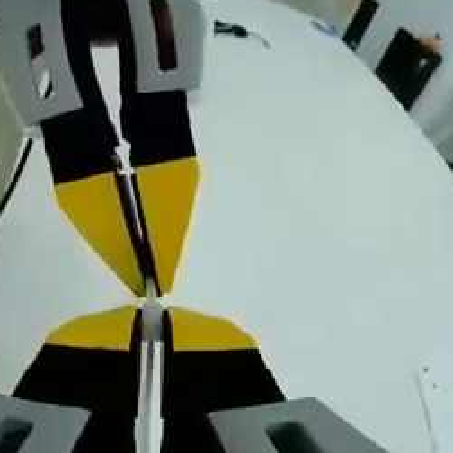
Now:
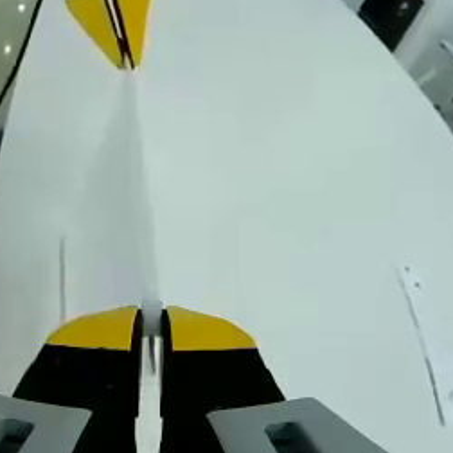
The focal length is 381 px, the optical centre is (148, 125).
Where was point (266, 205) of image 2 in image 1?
[284, 315]
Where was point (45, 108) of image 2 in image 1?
[45, 201]
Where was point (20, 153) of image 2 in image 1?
[14, 256]
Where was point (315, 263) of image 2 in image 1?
[331, 375]
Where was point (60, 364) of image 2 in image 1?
on the gripper
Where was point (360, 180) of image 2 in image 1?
[382, 274]
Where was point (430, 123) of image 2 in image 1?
[452, 196]
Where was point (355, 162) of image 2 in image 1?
[377, 254]
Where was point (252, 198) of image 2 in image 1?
[269, 308]
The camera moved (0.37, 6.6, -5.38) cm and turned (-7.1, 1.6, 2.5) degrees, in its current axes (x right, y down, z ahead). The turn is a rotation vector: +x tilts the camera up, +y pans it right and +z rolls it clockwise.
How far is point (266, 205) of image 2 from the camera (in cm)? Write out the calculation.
In image 1: (284, 315)
Lens distortion: too large to triangulate
Depth ≈ 49.4 cm
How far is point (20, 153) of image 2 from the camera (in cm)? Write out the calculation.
In image 1: (14, 256)
Lens distortion: too large to triangulate
Depth ≈ 43.9 cm
